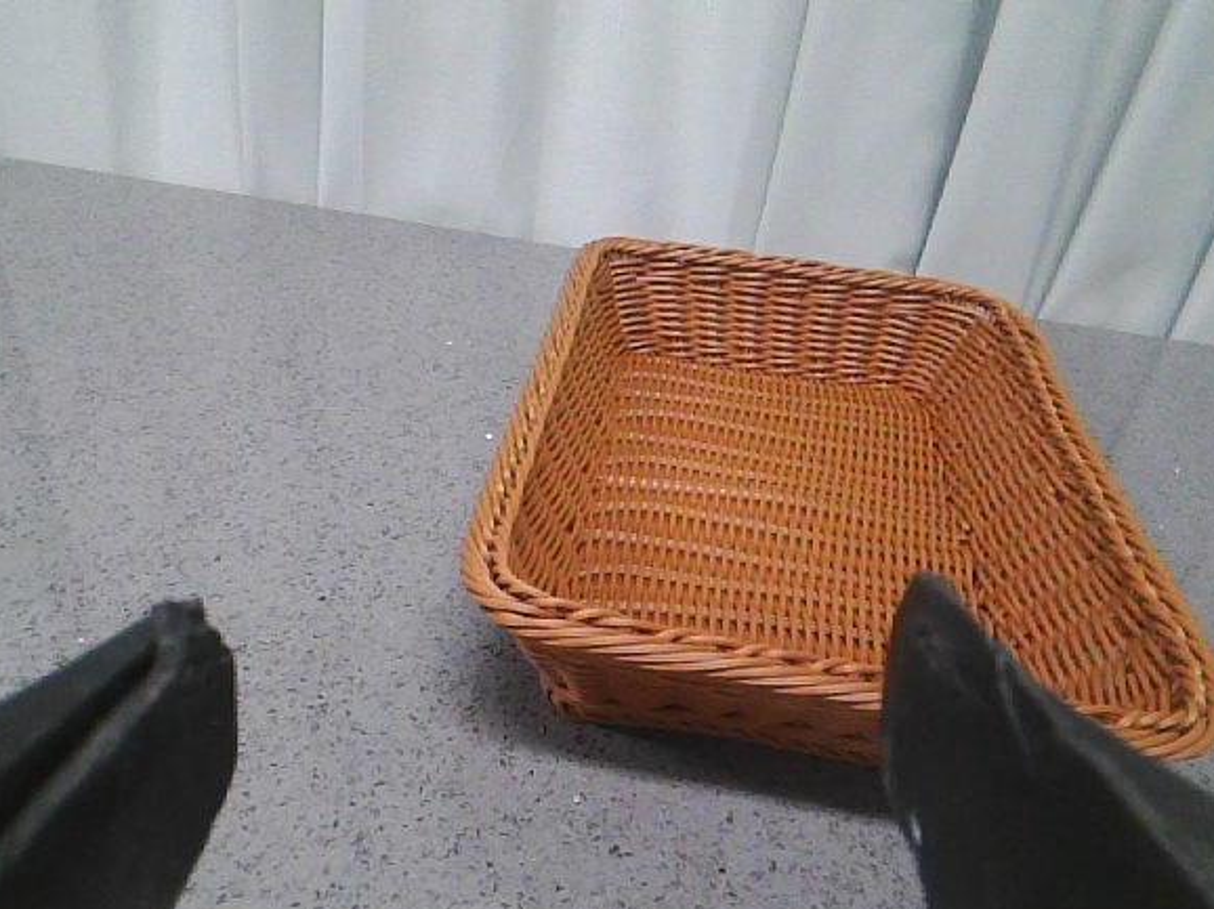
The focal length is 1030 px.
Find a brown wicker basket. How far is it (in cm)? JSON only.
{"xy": [750, 439], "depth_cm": 52.3}
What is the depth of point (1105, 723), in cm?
30.1
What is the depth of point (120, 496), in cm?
43.9
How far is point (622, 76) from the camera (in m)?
0.69
